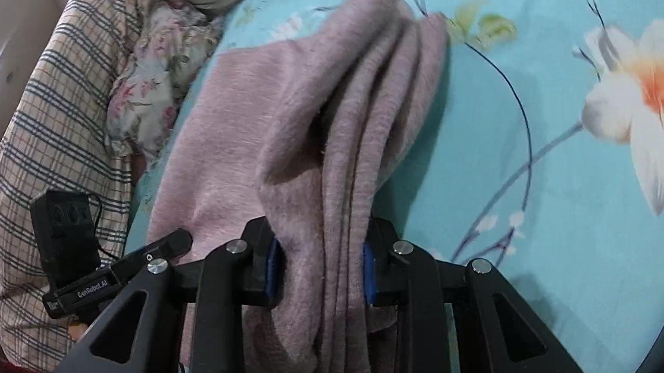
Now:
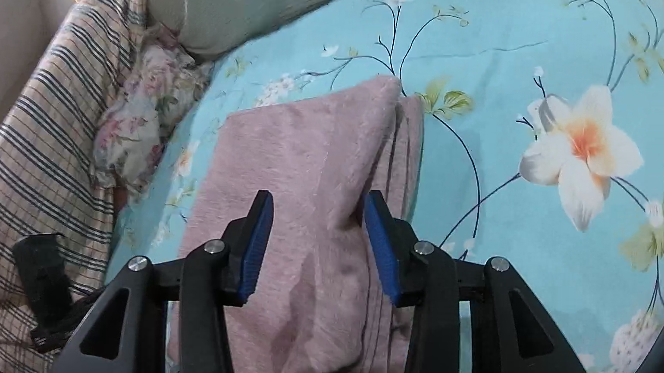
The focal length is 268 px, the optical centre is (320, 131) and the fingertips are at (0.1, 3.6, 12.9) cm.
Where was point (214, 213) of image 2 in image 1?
[195, 167]
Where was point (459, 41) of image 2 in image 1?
out of view
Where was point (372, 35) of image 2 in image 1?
out of view
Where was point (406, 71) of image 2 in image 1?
out of view
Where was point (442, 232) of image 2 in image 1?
[481, 201]
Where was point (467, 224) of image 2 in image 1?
[515, 192]
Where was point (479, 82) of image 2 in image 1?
[521, 6]
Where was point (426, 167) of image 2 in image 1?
[459, 110]
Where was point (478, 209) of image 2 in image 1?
[529, 171]
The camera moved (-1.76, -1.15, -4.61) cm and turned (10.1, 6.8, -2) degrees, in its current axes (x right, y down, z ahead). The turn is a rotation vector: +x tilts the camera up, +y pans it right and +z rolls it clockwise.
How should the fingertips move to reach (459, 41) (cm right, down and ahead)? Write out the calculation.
Same point in image 1: out of view, so can't triangulate
Estimated depth ≈ 22.7 cm
Right of the camera ≈ 13.7 cm
Down from the camera ≈ -8.9 cm
From the fingertips = (right, down, depth) − fingertips = (13.7, -8.9, 22.7) − (0.1, 3.6, 12.9) = (13.6, -12.5, 9.8) cm
Between the fingers? no
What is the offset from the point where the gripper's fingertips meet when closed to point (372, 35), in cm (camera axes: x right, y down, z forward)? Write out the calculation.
Same point in image 1: out of view, so can't triangulate
Estimated depth ≈ 30.7 cm
Right of the camera ≈ 6.3 cm
Down from the camera ≈ -11.7 cm
From the fingertips = (right, down, depth) − fingertips = (6.3, -11.7, 30.7) − (0.1, 3.6, 12.9) = (6.2, -15.3, 17.8) cm
Between the fingers? no
